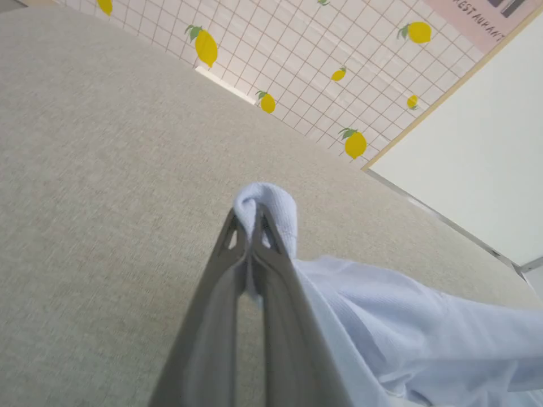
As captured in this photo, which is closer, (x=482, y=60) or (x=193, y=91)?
(x=193, y=91)

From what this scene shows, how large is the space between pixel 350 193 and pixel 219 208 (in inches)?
8.74

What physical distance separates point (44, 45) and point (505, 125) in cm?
140.4

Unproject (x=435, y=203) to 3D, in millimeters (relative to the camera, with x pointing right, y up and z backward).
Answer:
(772, 1, -1385)

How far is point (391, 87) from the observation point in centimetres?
86.3

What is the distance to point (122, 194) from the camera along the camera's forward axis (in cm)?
20.3

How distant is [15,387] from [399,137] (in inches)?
41.89

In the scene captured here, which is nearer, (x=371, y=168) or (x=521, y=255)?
(x=371, y=168)

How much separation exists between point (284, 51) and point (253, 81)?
0.13 metres

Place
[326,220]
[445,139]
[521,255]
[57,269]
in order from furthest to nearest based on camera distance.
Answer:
1. [521,255]
2. [445,139]
3. [326,220]
4. [57,269]

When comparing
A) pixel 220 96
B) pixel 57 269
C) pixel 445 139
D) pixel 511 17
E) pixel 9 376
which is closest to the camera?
pixel 9 376

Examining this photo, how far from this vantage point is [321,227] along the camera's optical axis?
0.31 m

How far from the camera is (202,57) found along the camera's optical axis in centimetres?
85.1

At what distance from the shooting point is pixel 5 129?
18.2cm

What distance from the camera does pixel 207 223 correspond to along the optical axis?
230 mm

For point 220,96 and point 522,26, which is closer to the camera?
point 220,96

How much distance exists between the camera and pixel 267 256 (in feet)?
0.26

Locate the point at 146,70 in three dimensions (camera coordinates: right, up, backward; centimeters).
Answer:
(-15.6, 16.8, -32.3)

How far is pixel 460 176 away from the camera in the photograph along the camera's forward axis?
1.27m

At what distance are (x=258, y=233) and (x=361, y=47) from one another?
880 mm

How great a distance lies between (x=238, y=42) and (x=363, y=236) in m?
0.73

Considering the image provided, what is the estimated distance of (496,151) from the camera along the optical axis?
3.838 feet

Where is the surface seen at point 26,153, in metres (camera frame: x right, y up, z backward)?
(-0.182, 0.037, -0.181)
